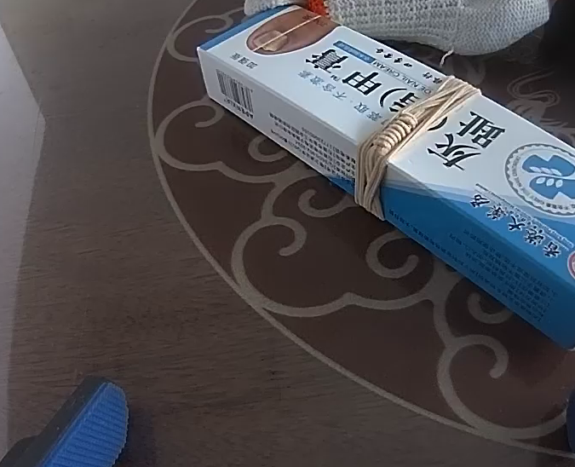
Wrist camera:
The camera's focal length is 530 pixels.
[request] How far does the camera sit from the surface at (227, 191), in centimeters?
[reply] 15.2cm.
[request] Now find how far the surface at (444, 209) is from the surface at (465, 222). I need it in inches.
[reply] 0.2in.
